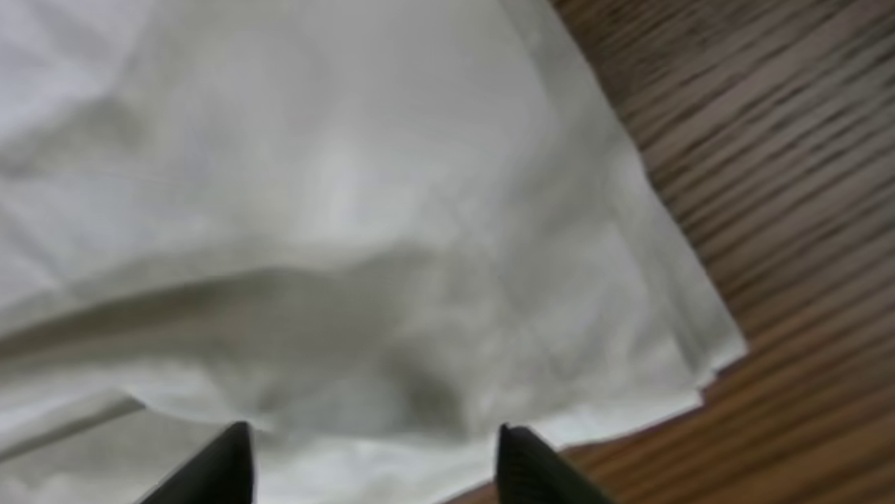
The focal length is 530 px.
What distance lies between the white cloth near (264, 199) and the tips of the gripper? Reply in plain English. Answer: The white cloth near (264, 199) lies roughly 5.4 centimetres from the fingertips.
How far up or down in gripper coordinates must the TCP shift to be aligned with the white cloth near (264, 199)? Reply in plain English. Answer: In the end effector's frame, the vertical correction needed to align with the white cloth near (264, 199) is 3.6 centimetres up.
